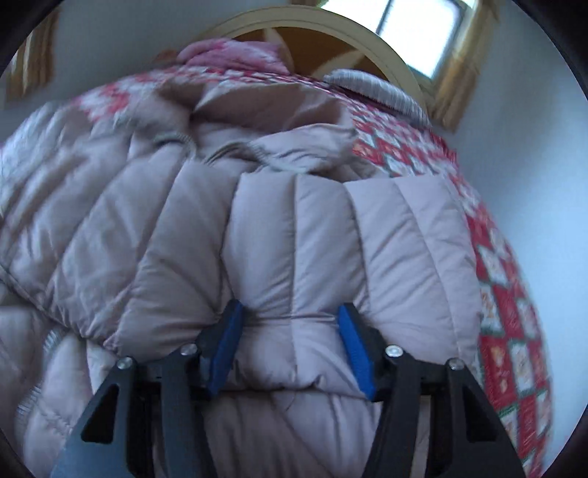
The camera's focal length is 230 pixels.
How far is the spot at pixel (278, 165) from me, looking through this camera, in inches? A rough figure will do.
About 8 inches.

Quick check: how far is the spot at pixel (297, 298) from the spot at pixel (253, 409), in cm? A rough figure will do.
It's about 6 centimetres.

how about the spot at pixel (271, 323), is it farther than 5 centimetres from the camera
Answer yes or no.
Yes

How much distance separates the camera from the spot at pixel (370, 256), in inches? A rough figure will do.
I'd estimate 5 inches.

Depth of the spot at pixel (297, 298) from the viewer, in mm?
Around 111 millimetres.

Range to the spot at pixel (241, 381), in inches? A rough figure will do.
That's 3 inches.

